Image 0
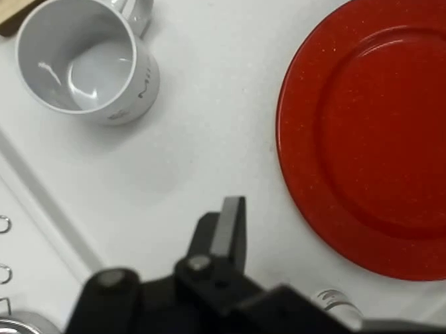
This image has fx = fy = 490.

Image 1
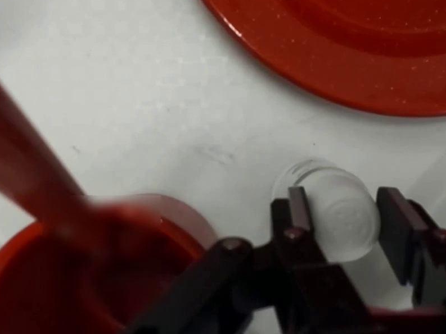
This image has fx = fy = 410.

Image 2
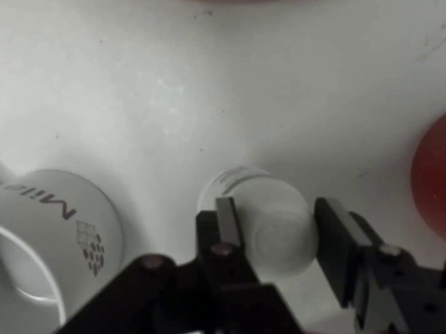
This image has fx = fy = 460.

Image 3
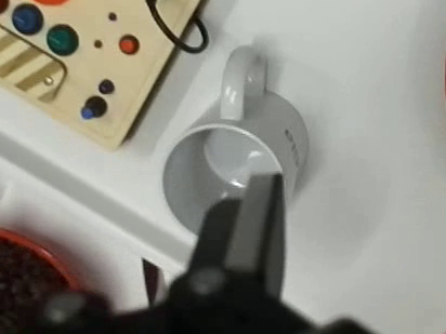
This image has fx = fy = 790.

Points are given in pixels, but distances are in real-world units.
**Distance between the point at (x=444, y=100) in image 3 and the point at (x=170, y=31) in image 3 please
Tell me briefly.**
About 0.199 metres apart.

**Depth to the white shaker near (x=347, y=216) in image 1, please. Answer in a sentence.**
Its depth is about 0.156 metres.

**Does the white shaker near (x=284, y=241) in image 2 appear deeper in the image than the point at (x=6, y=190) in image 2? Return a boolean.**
False

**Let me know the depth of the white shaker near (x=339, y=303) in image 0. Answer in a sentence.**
The depth is 0.389 metres.

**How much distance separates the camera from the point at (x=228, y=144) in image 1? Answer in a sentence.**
I'd estimate 0.229 metres.

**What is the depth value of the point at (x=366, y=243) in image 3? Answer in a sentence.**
I'd say 0.604 metres.

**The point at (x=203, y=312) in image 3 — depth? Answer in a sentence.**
Its depth is about 0.112 metres.

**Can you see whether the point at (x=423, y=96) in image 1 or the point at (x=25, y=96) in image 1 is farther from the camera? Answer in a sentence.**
The point at (x=25, y=96) in image 1, it's more distant.

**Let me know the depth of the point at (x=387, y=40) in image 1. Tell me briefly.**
About 0.214 metres.

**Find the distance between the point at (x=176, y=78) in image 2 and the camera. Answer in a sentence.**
Its depth is about 0.253 metres.

